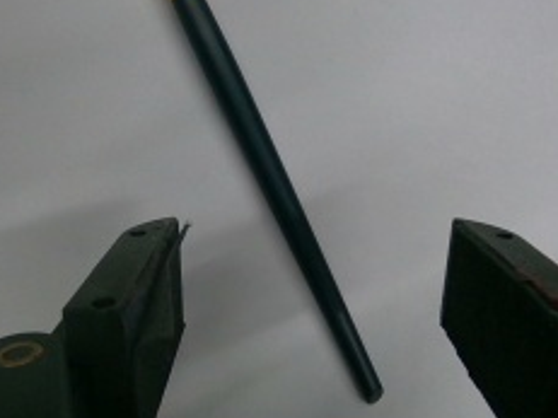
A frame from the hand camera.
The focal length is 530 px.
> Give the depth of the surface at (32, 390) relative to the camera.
2.3 inches
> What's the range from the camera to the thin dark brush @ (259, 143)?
4.9 inches
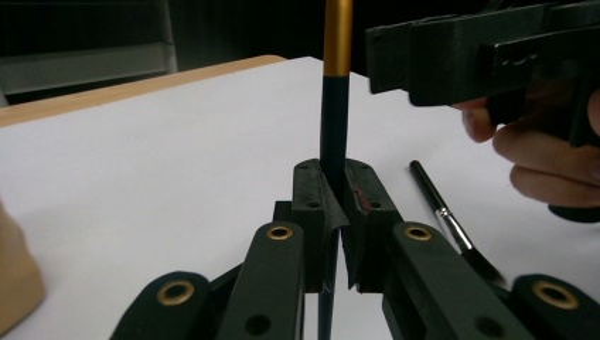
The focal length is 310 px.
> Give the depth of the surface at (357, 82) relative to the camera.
20.9 inches
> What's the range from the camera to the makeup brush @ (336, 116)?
3.3 inches
